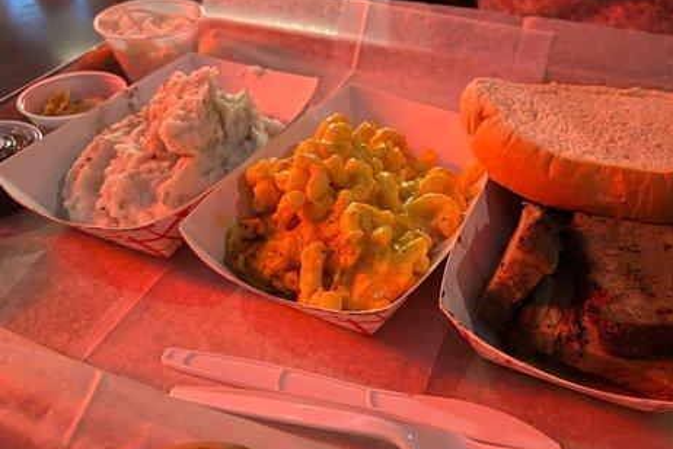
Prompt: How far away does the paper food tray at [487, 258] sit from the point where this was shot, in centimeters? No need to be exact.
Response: roughly 45 cm

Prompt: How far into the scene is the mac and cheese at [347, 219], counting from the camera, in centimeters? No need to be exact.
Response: roughly 43 cm

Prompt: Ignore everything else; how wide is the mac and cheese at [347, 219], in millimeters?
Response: roughly 111 mm

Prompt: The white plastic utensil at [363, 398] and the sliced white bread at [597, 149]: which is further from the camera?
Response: the sliced white bread

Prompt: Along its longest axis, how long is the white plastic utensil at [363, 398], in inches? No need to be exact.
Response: roughly 6 in

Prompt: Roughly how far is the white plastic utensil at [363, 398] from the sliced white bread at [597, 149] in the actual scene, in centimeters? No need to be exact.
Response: roughly 16 cm

